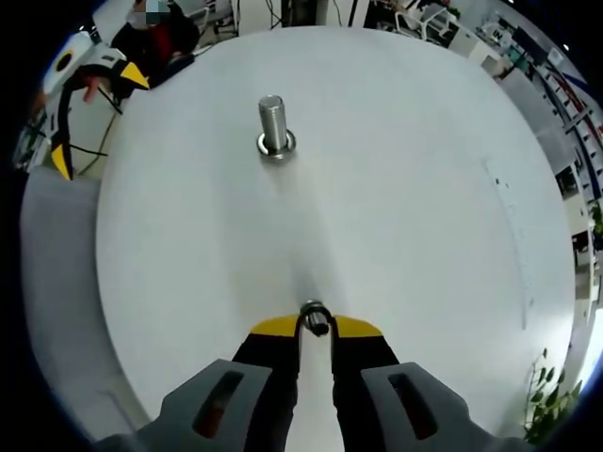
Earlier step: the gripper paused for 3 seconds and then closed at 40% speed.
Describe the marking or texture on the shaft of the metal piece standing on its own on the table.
The shaft has fine ridges that look like screw threads.
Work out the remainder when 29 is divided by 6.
The remainder is 5.
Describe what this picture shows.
A wide-angle view looks down on a white tabletop where a gripper with yellow-tipped fingers holds a small metal part near a standing bolt, with a second gripper at the upper left and a cluttered room behind.
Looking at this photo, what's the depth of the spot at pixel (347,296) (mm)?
Approximately 157 mm
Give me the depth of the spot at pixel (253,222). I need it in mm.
Approximately 168 mm
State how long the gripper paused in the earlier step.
It paused for 3 seconds.
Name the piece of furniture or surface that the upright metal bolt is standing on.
A white table
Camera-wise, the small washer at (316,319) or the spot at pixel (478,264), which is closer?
The small washer at (316,319)
